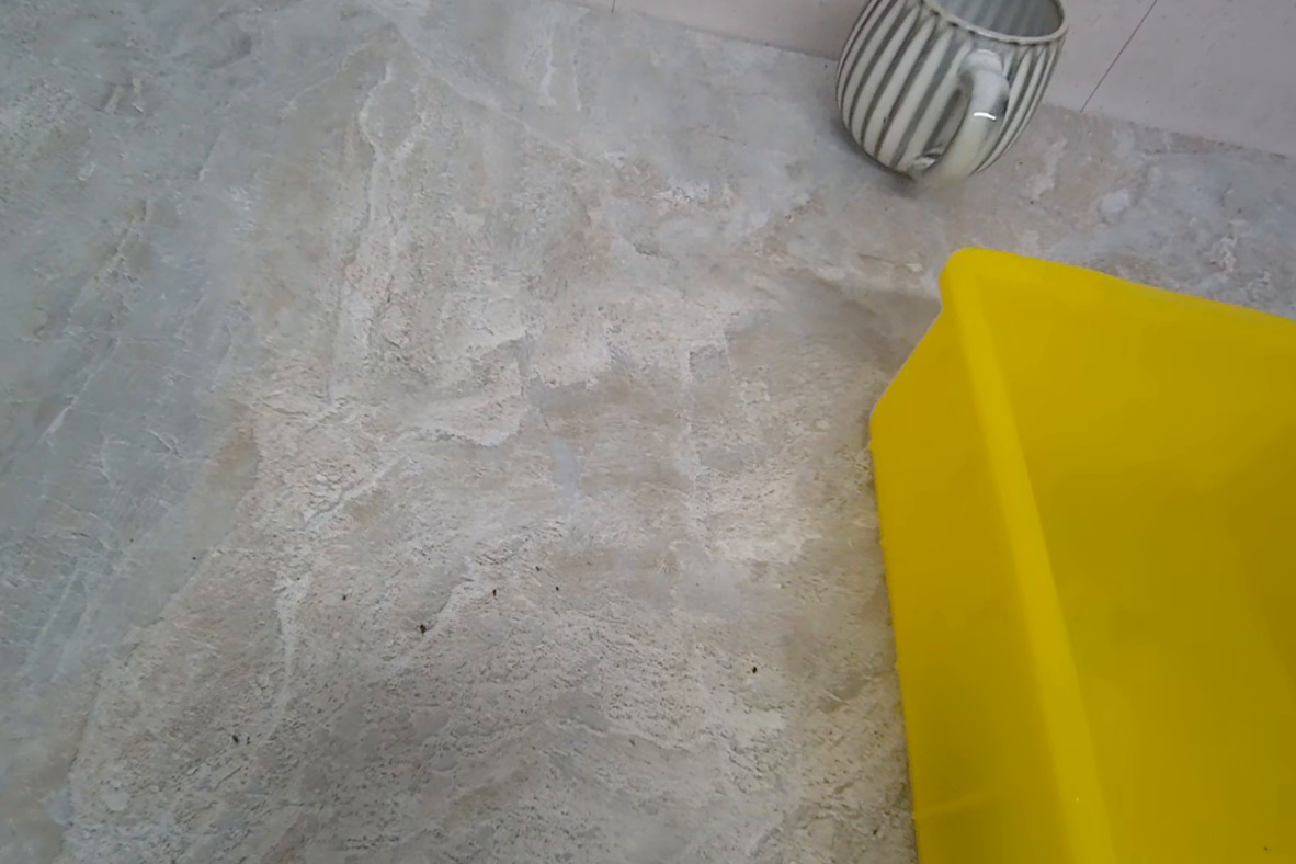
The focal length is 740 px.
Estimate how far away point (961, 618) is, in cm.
21.4
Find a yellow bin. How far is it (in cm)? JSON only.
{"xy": [1285, 803], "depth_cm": 25.1}
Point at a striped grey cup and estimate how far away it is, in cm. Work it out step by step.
Position in the image: (956, 35)
Endpoints: (860, 14), (1033, 108)
Apparent size = sqrt((1033 - 860)^2 + (108 - 14)^2) = 197 px
True size: about 9.0 cm
Depth = focal length * true size / apparent size = 740 * 9.0 / 197 = 33.8 cm
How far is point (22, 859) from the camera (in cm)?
17.8
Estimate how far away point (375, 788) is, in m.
0.20
